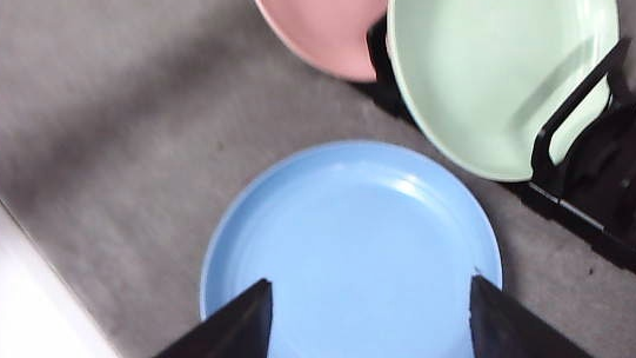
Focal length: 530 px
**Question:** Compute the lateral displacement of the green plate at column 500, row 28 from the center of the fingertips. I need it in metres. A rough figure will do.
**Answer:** I'd say 0.09 metres to the right.

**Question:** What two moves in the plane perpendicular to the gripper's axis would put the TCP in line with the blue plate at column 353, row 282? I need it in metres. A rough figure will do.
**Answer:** Move the gripper 0.01 metres to the left and 0.14 metres down.

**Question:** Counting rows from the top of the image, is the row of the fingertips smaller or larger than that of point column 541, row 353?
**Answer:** The row number is smaller for the fingertips.

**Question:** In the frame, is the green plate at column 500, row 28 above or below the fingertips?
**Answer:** In the frame, the green plate at column 500, row 28 is above the fingertips.

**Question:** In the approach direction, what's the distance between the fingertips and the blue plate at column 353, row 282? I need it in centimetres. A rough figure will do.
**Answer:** I'd say 21 centimetres.

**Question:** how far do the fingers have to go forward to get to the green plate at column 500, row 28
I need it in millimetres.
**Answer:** I'd say 288 millimetres.

